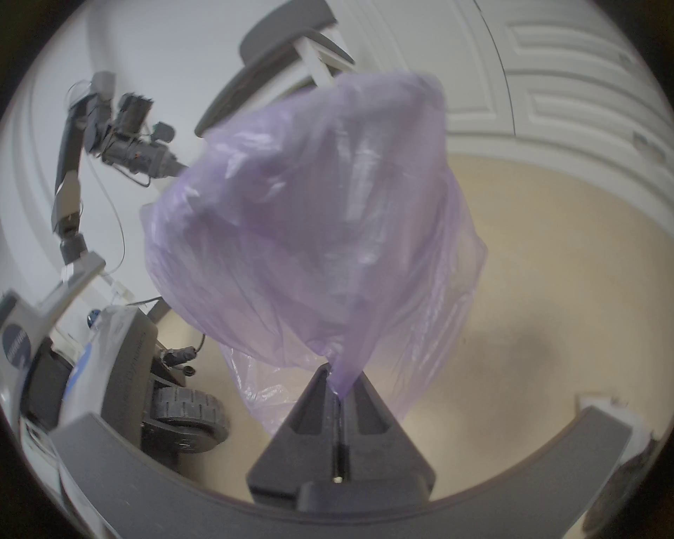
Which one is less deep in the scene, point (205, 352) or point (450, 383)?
point (450, 383)
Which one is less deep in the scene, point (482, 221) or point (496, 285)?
point (496, 285)
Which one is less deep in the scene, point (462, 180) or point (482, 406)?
point (482, 406)
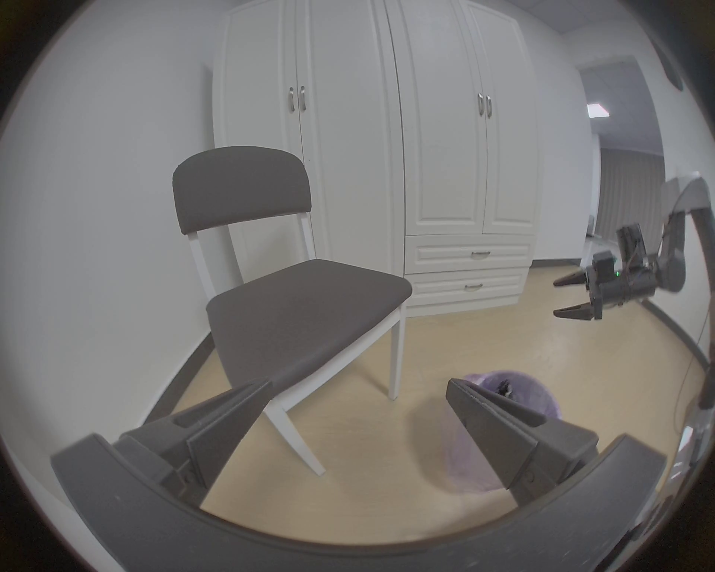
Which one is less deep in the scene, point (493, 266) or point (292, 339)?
point (292, 339)
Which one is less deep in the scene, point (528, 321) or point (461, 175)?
point (461, 175)
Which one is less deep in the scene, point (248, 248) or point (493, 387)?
point (493, 387)
